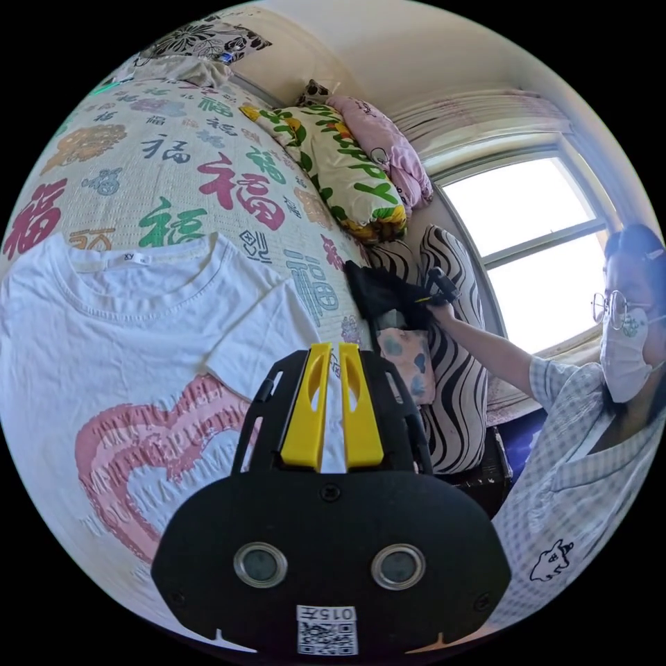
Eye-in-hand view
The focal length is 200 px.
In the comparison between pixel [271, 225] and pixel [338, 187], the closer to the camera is pixel [271, 225].
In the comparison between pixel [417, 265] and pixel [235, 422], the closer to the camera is pixel [235, 422].
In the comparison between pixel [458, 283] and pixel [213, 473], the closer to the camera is pixel [213, 473].
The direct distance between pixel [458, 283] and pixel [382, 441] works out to 38 inches.
